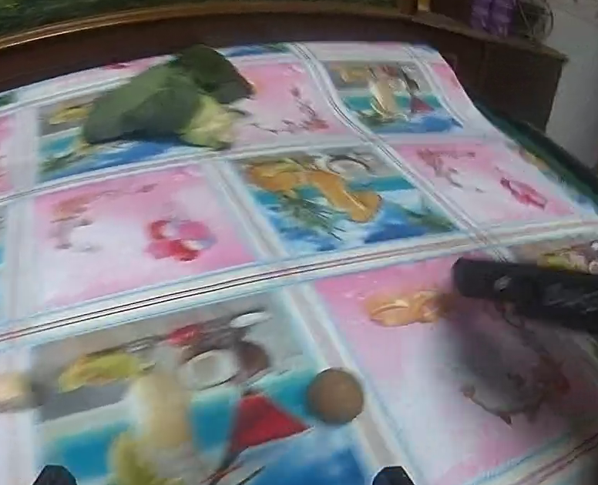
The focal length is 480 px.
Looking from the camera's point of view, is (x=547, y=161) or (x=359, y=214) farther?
(x=547, y=161)

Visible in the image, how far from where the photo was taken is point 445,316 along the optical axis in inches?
9.64

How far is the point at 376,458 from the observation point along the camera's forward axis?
17.4 centimetres

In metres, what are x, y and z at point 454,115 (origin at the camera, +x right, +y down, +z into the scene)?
(0.176, -0.149, 0.506)

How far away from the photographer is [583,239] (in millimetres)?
339

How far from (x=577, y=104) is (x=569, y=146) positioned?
0.162 meters

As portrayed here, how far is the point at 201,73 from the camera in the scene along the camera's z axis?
0.362 metres

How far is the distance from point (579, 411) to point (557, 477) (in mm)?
46

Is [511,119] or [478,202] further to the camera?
[511,119]

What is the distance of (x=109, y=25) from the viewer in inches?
39.78

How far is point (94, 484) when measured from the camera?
149mm

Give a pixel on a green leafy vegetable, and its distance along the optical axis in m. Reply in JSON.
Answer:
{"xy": [166, 103], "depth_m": 0.356}

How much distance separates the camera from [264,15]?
115.3cm

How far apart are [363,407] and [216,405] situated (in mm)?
63

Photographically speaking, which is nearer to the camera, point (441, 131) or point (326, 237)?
point (326, 237)

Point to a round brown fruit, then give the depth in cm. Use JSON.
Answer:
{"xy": [334, 393], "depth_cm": 19.4}

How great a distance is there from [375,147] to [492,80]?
115.6 cm

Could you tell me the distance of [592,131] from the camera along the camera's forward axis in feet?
4.587

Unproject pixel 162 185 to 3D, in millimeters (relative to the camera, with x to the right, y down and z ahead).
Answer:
(-94, -42, 324)
